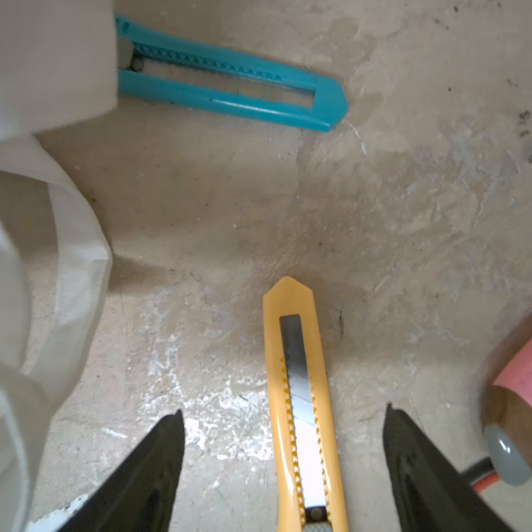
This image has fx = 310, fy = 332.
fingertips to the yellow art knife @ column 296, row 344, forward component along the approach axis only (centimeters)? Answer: The axial distance from the jaws to the yellow art knife @ column 296, row 344 is 5 cm.
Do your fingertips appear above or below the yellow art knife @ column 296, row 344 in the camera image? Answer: The fingertips appear below the yellow art knife @ column 296, row 344 in the camera image.
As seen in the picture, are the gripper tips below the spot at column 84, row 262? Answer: Yes.
